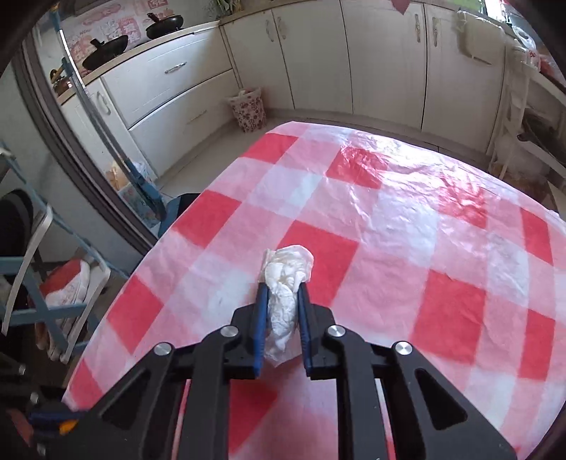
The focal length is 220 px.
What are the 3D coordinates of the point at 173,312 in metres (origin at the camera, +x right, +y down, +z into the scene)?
(-0.084, 0.058, 0.146)

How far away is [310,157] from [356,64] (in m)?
0.96

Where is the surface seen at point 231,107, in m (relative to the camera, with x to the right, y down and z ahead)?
(-0.339, -0.848, 1.217)

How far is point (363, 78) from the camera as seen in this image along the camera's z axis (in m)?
0.80

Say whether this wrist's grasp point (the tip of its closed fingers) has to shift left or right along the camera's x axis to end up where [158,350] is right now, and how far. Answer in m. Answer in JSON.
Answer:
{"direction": "left", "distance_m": 0.047}

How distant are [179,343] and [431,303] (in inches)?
6.92

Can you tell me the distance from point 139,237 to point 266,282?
48.5 centimetres

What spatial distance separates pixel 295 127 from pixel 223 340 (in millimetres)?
271

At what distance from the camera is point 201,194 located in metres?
0.22

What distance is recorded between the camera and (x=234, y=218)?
19.0cm

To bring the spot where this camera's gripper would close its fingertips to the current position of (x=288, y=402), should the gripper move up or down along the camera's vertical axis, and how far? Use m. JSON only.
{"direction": "down", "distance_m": 0.059}

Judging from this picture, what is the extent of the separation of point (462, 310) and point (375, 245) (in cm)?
8.3

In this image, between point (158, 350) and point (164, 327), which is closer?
point (158, 350)

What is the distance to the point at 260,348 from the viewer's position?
75 mm

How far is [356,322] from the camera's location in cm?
12.1

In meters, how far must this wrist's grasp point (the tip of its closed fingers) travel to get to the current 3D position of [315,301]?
0.02

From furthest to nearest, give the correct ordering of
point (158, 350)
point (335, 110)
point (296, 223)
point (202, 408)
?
point (335, 110) → point (296, 223) → point (158, 350) → point (202, 408)

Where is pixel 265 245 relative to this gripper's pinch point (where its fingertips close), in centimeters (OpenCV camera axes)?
(-1.4, -3.0, 3.8)

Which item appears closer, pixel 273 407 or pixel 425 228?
pixel 273 407

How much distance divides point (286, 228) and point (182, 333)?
11.5 centimetres

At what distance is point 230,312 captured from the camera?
14.0cm

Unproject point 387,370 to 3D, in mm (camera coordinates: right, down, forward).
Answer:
(39, 50, 64)

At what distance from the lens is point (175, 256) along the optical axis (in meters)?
0.18

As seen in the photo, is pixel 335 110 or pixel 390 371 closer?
pixel 390 371

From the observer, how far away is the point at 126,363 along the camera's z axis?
4.81 inches

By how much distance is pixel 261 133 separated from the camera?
1205 mm

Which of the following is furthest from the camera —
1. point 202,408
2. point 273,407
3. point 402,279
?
point 402,279
